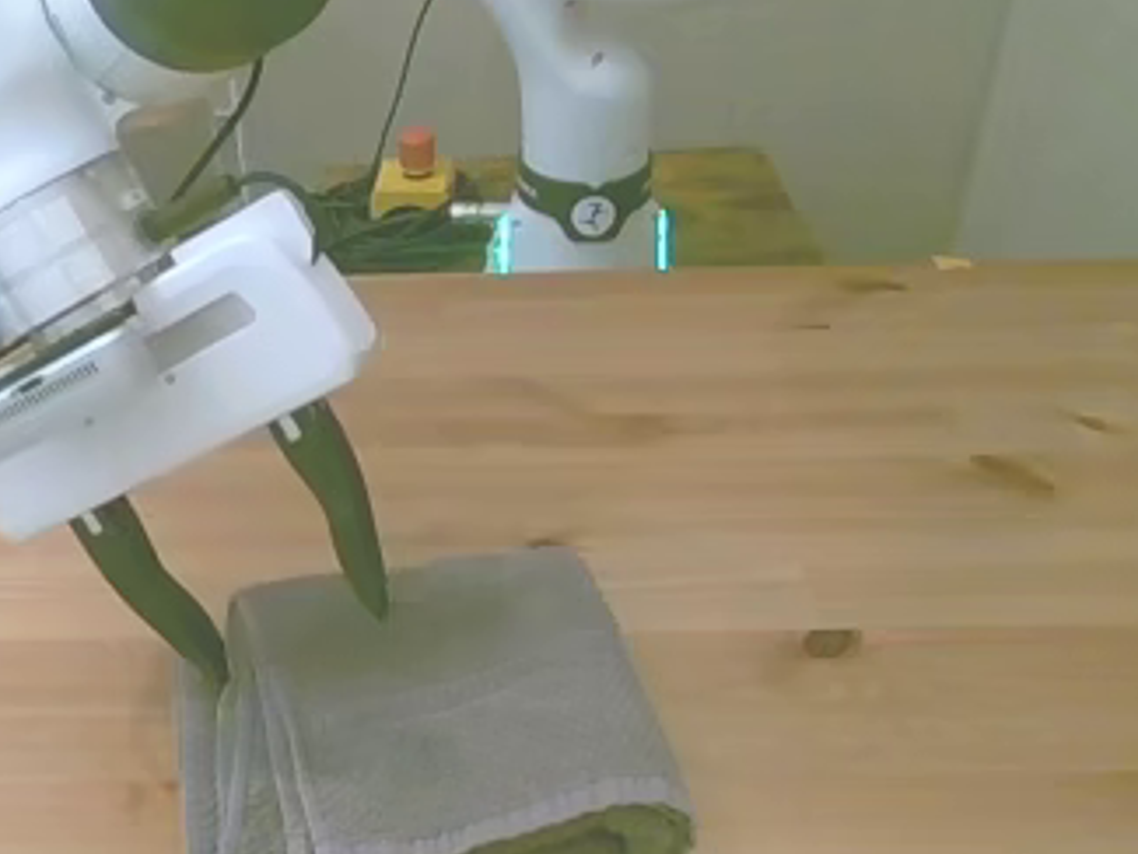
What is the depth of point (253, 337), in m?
0.550
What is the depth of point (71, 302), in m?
0.541
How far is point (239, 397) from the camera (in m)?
0.561
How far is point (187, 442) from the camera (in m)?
0.576
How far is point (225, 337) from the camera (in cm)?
55.4
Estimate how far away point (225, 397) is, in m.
0.563
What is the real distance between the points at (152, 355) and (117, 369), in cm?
1.8
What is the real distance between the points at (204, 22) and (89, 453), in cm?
19.4
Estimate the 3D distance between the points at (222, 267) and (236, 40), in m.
0.088
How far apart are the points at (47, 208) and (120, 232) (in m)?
0.030
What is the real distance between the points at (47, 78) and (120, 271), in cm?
8.1
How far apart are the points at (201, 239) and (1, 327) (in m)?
0.087
